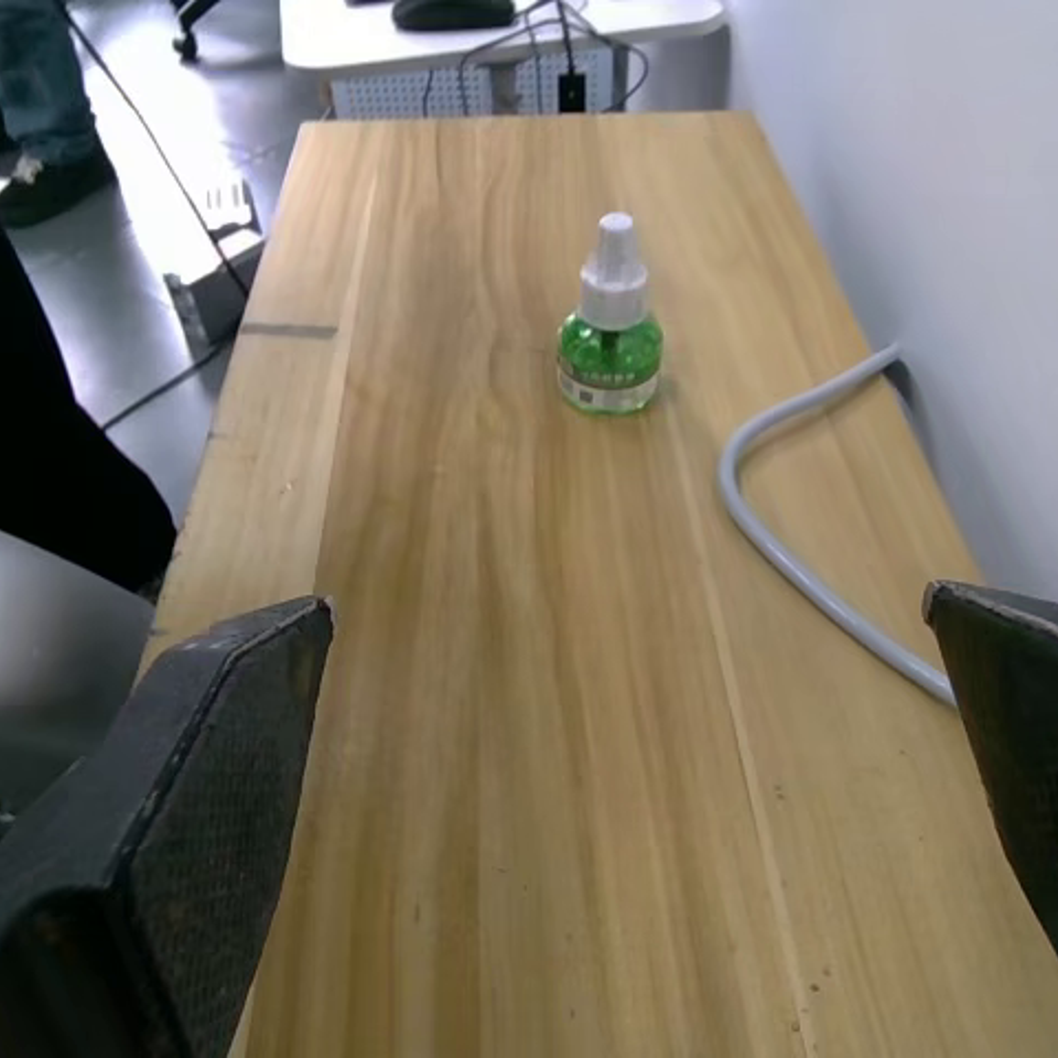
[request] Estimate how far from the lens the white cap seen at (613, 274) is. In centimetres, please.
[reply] about 34.7 cm
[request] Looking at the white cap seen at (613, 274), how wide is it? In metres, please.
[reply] about 0.026 m
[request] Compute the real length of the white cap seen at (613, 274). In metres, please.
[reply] about 0.045 m
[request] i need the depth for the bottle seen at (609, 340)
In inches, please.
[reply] about 14.2 in
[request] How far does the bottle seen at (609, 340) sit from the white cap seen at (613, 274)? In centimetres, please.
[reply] about 2.7 cm
